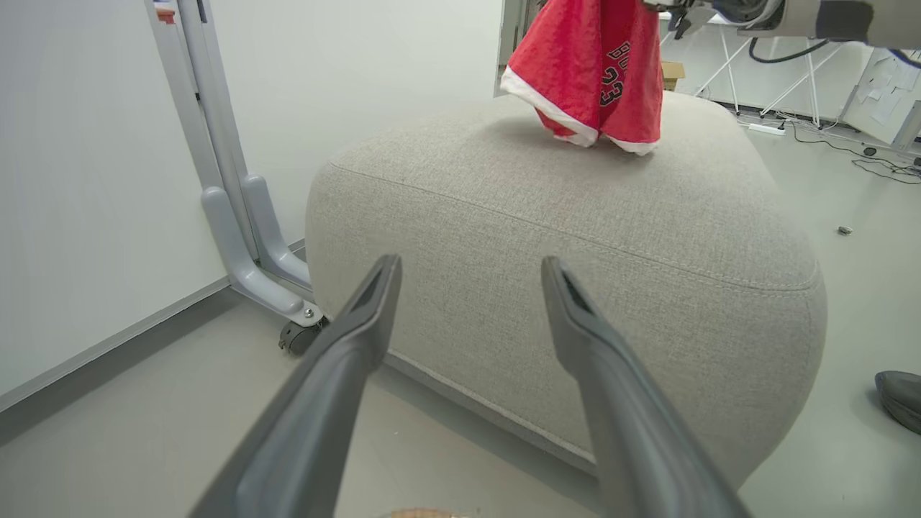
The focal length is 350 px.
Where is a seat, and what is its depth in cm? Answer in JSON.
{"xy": [575, 216], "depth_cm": 30.7}
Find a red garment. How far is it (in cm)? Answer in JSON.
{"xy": [590, 71], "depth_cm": 34.1}
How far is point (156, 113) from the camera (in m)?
0.45
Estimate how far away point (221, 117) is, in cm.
53.0
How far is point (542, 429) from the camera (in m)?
0.37
